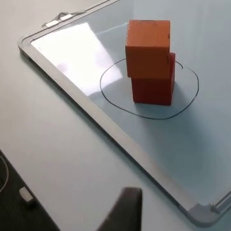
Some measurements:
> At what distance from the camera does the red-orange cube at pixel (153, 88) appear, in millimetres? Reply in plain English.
The range from the camera to the red-orange cube at pixel (153, 88) is 482 millimetres.
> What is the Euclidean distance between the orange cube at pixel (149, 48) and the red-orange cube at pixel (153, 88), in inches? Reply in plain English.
The vector from the orange cube at pixel (149, 48) to the red-orange cube at pixel (153, 88) has a length of 2.6 inches.
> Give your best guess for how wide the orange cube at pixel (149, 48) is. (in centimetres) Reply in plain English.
The breadth of the orange cube at pixel (149, 48) is about 4.9 centimetres.
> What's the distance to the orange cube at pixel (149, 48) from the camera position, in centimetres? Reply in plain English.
The camera sees the orange cube at pixel (149, 48) at a depth of 43.1 centimetres.
